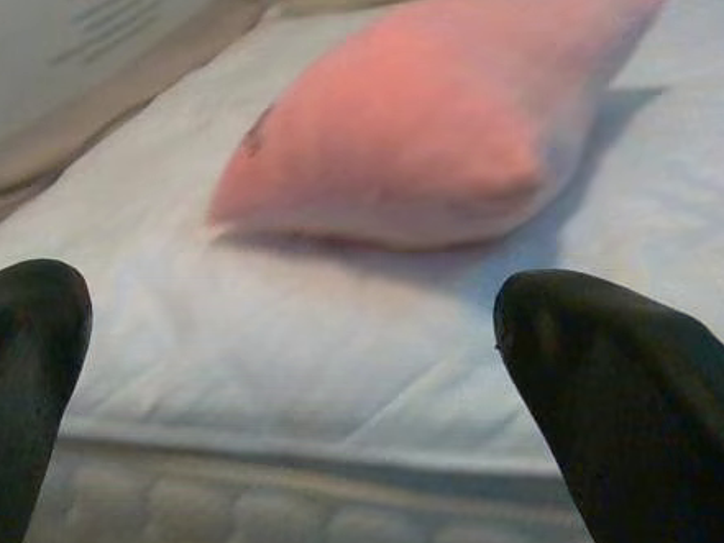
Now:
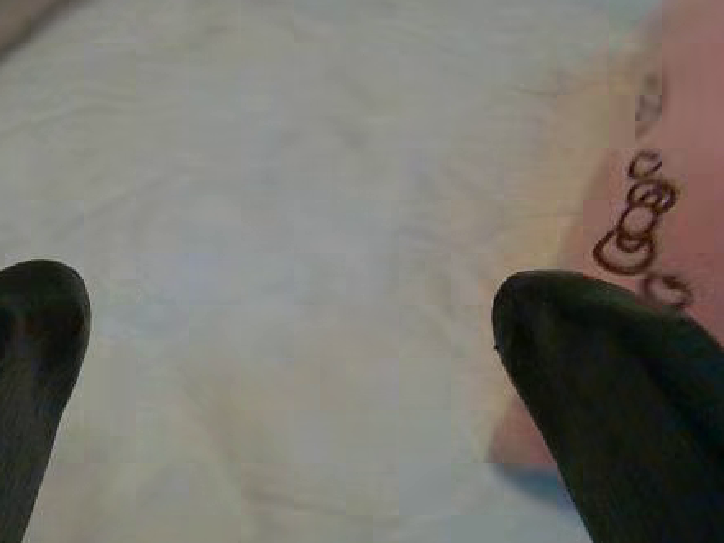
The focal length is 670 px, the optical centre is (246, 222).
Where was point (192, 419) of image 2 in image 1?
[156, 315]
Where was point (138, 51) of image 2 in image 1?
[157, 145]
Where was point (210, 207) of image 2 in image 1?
[182, 222]
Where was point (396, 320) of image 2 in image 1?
[265, 260]
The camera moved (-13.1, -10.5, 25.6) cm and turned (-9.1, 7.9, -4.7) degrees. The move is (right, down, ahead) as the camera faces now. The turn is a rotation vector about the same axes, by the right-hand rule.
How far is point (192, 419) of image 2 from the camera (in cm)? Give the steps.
Same point in image 1: (156, 315)
Lens distortion: small
Without the rotation = (156, 315) rotated by (9.1, -7.9, 4.7) degrees = (58, 197)
Parallax in y = 197 - 419 = -222 px
Pixels from centre = 197 - 222 = -25 px
Depth = (focal length * move down - pixels from centre * move ahead) / parallax = (670 * (-10.5) - (-25) * 25.6) / (-222) = (-7035 - (-640)) / (-222) = -6395 / (-222) = 28.8 cm
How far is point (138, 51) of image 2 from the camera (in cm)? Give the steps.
Same point in image 1: (157, 145)
Lens distortion: small
Without the rotation = (157, 145) rotated by (9.1, -7.9, 4.7) degrees = (68, 19)
Parallax in x = 68 - 138 = -70 px
Pixels from centre = 68 - 246 = -178 px
Depth = (focal length * move right - pixels from centre * move ahead) / parallax = (670 * (-13.1) - (-178) * 25.6) / (-70) = (-8777 - (-4556.8)) / (-70) = -4220.2 / (-70) = 60.3 cm
